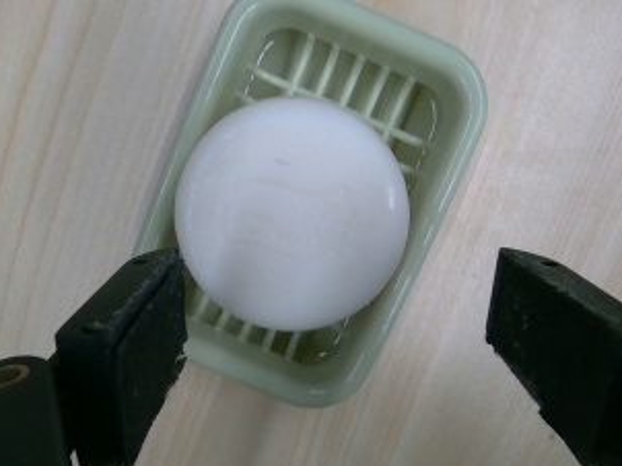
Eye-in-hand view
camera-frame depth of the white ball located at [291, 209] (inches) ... 4.6
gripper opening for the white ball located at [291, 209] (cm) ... 6.2
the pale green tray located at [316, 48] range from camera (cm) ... 14.6
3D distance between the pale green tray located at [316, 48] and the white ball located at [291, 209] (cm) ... 6.3
